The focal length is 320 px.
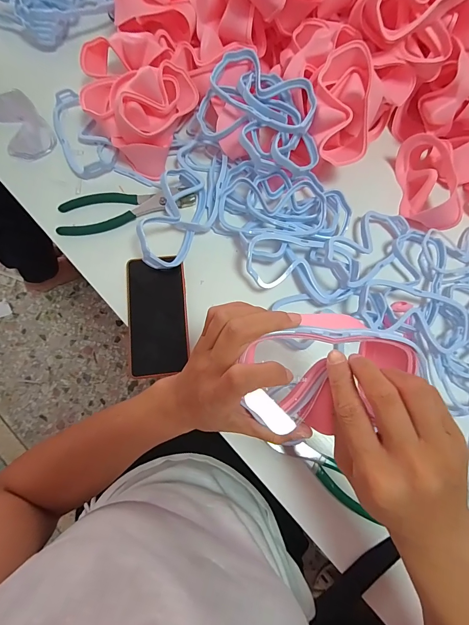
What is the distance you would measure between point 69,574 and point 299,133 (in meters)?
0.502

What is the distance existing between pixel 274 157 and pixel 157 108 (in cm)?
19.0

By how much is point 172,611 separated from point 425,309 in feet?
1.435

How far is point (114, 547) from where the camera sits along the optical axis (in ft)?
0.786

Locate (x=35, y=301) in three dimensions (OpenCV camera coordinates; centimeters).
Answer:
(-76.5, -4.7, 124.8)

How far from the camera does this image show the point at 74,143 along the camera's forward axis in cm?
50.3

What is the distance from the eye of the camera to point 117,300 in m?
0.441

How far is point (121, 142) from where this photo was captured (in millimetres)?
476

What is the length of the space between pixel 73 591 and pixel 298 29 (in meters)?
0.679

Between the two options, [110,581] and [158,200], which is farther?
[158,200]

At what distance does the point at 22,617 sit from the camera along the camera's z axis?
189 mm

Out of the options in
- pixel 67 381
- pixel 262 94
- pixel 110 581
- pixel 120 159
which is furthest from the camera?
pixel 67 381

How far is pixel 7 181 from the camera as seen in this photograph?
0.489 metres

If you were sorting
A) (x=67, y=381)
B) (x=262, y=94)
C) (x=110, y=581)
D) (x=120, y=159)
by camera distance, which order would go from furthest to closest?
(x=67, y=381) → (x=120, y=159) → (x=262, y=94) → (x=110, y=581)

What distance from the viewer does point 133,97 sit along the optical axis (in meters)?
0.436

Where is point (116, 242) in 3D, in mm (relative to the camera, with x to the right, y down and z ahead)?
(-173, -104, 468)

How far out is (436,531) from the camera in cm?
19.5

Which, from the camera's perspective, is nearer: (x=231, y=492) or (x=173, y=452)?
(x=231, y=492)

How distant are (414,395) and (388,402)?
0.016 metres

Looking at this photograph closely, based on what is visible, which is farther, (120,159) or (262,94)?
(120,159)

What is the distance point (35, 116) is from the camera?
521 millimetres

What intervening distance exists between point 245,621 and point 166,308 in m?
0.329

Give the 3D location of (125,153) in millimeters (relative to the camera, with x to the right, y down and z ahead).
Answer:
(-166, -245, 484)
